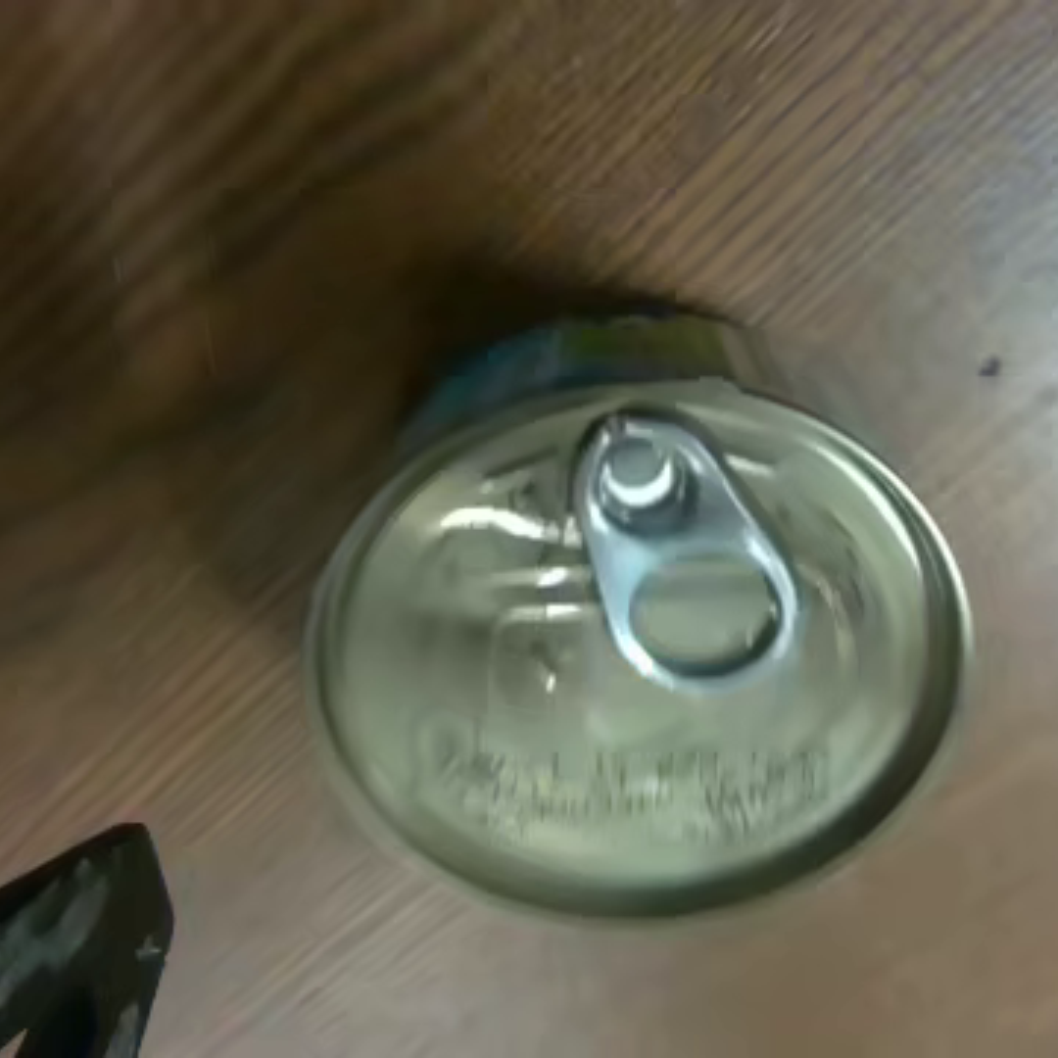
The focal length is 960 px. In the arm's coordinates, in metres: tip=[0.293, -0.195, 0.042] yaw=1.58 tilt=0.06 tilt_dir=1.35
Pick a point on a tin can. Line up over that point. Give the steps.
Tin can: pixel (639, 650)
Spot straight below the gripper: (655, 734)
Error right in the picture: about -0.002 m
Error up in the picture: about 0.013 m
Picture right, in the arm's axes = (cos(yaw), sin(yaw)) = (cos(1.58), sin(1.58)) = (-0.009, 1.000)
Picture up, in the arm's axes = (-sin(yaw), cos(yaw)) = (-1.000, -0.009)
Move = error right * picture right + error up * picture up = -0.002 * (-0.009, 1.000) + 0.013 * (-1.000, -0.009) = (-0.013, -0.002) m
Target = tip + move = (0.293, -0.195) + (-0.013, -0.002) = (0.280, -0.197) m
Distance to move = sqrt((-0.013)^2 + (-0.002)^2) = 0.013 m
Lined up already (within 0.02 m)? 0.013 < 0.02, so yes
